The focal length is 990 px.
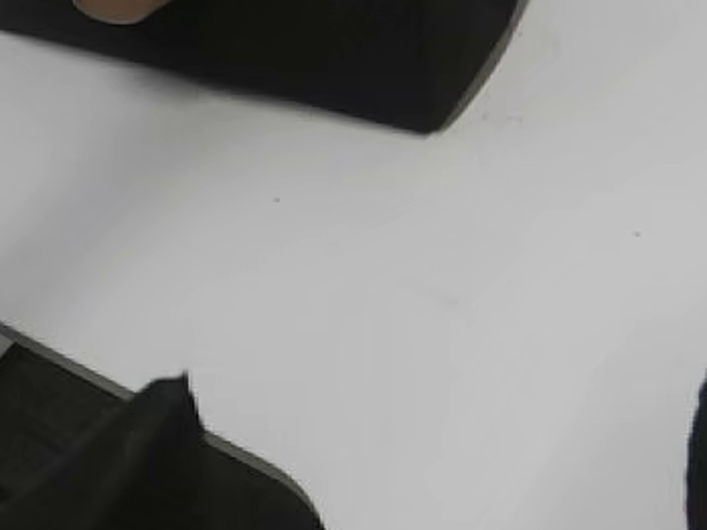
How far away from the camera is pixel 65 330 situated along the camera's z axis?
39.6 centimetres

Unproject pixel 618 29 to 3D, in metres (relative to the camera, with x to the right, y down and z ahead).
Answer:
(0.120, -0.107, 0.441)

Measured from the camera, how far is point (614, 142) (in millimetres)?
409

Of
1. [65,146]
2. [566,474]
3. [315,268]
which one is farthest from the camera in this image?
[65,146]

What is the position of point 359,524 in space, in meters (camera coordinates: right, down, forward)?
(0.002, 0.088, 0.342)

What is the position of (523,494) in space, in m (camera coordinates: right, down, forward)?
(0.058, 0.079, 0.338)

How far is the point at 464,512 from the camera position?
33.8 centimetres

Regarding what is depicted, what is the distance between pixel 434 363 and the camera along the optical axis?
1.209 feet

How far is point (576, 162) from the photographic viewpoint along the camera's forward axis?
40.7 centimetres

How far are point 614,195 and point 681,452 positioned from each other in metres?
0.11

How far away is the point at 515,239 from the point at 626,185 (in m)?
0.05

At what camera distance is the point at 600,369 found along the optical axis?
0.36m

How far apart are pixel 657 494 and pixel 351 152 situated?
18.8 centimetres

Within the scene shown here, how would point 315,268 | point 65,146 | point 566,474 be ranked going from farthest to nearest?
point 65,146 → point 315,268 → point 566,474

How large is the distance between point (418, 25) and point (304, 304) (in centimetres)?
11.7

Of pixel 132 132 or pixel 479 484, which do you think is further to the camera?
pixel 132 132

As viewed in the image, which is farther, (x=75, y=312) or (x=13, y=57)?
(x=13, y=57)

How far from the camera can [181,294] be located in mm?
398

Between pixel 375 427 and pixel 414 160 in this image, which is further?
pixel 414 160

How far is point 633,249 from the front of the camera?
1.252ft

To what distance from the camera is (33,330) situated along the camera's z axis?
0.40 meters
